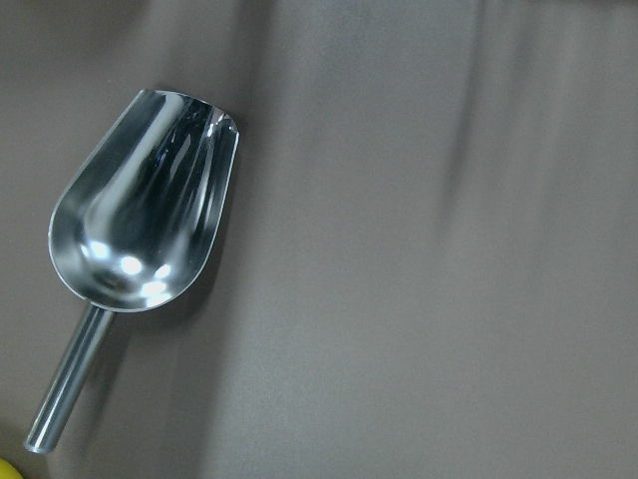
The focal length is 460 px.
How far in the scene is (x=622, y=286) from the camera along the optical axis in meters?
0.332

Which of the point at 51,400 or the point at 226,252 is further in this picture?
the point at 226,252

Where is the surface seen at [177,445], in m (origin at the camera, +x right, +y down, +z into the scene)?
(-0.102, 0.149, 0.331)

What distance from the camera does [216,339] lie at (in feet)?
1.074

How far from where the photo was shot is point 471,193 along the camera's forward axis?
32.5 centimetres

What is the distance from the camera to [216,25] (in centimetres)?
31.4

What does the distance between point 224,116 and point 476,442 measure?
293 mm

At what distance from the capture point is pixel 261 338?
328mm

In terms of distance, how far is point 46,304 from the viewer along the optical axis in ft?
1.059

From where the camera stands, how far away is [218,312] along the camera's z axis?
32.6 cm

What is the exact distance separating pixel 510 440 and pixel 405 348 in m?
0.104

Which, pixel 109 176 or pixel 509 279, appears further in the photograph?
pixel 509 279

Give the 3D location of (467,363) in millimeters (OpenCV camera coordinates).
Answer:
(106, 91, 333)

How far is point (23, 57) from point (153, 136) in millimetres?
113

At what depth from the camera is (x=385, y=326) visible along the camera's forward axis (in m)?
0.330

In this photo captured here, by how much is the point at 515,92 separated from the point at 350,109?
0.116 m

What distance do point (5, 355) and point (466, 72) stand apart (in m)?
0.379

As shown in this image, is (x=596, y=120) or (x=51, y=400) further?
(x=596, y=120)

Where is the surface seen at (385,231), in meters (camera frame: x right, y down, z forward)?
(0.046, -0.005, 0.325)

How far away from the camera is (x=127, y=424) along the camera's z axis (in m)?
0.329

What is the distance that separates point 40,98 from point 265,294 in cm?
20.5
